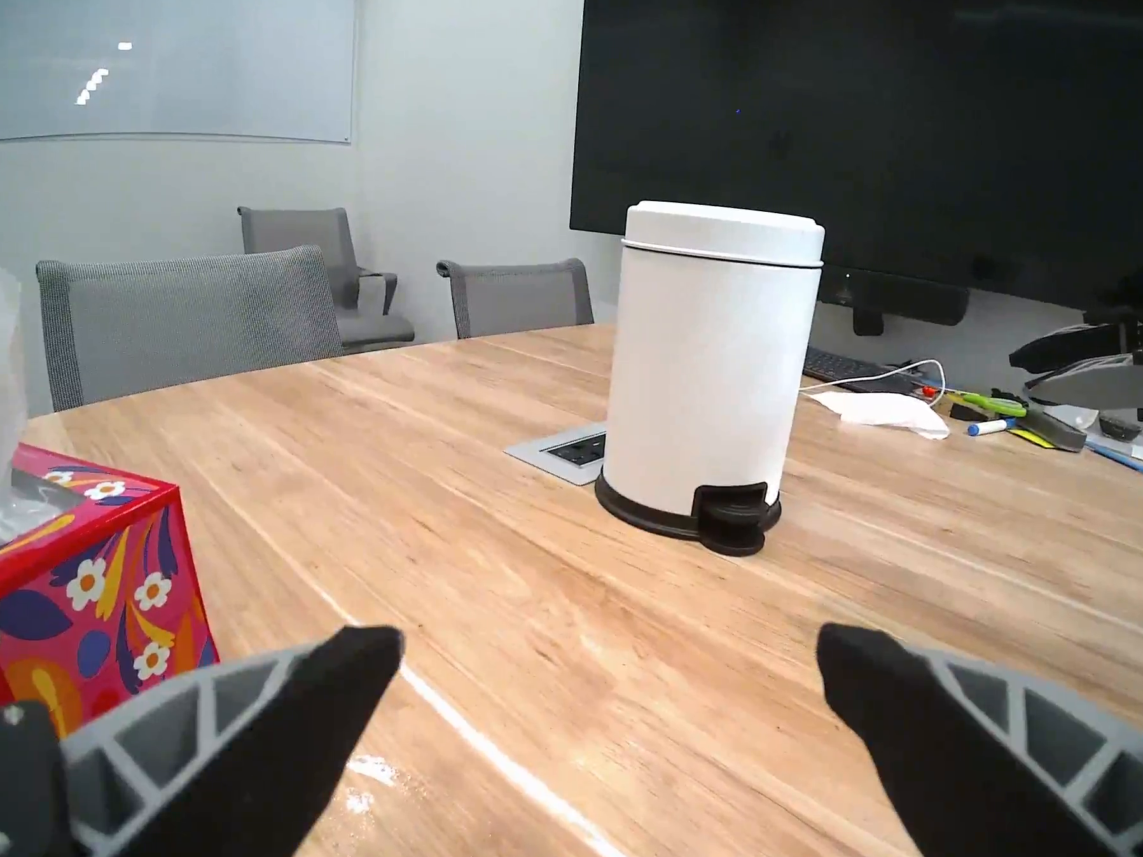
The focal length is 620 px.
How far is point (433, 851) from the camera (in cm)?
25.4
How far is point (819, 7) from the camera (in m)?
1.10
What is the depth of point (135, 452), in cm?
59.3
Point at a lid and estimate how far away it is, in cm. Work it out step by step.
Pixel: (666, 228)
Endpoints: (626, 222), (822, 244)
Apparent size = sqrt((822 - 626)^2 + (244 - 222)^2) = 197 px
Actual size: about 15.3 cm
Depth = focal length * actual size / apparent size = 620 * 15.3 / 197 = 48.2 cm
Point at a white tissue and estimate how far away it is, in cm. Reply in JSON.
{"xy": [858, 408], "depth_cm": 94.1}
